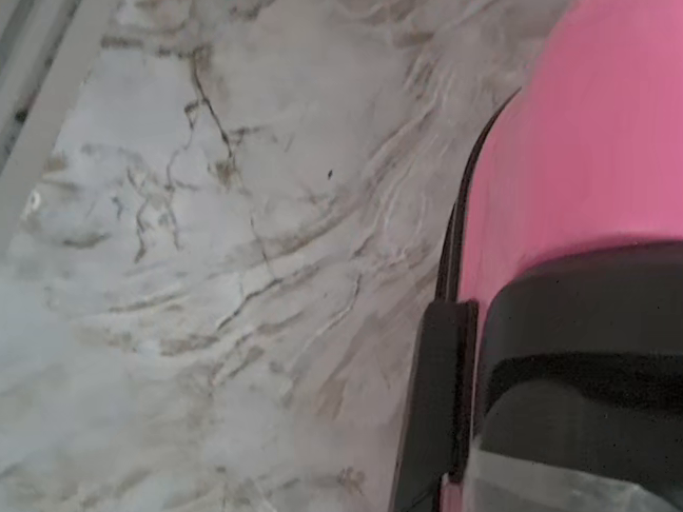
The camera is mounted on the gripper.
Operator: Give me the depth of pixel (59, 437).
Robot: Around 0.338 m.
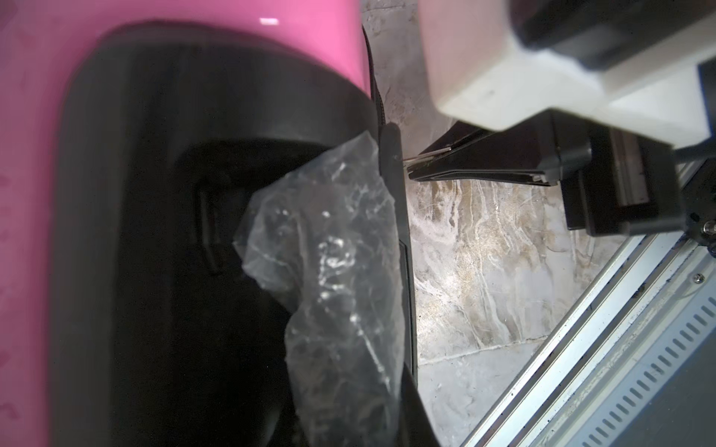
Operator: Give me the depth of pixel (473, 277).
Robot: Around 0.277 m.
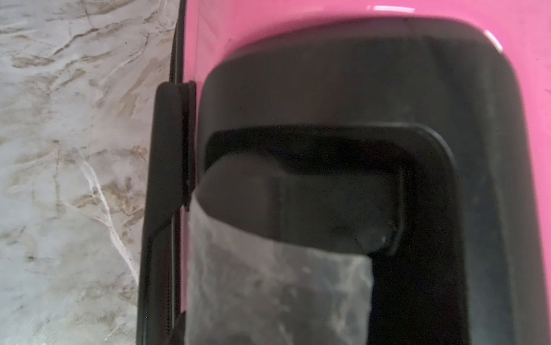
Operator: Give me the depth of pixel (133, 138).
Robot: Around 0.241 m.
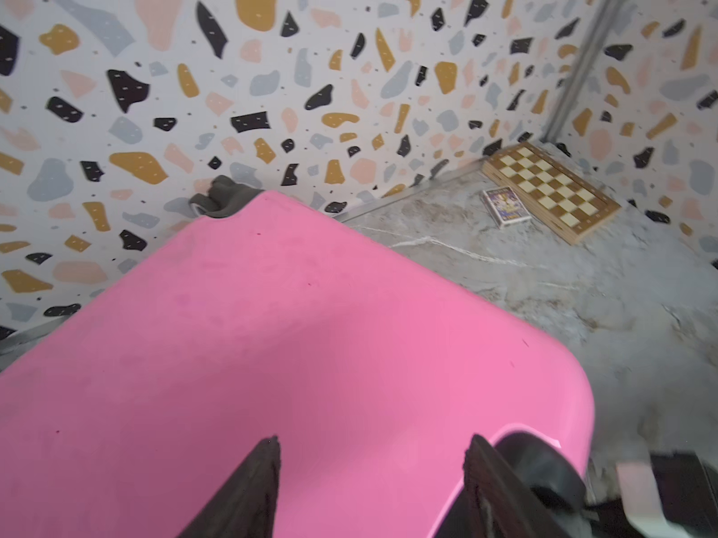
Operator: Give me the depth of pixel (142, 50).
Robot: Around 0.351 m.
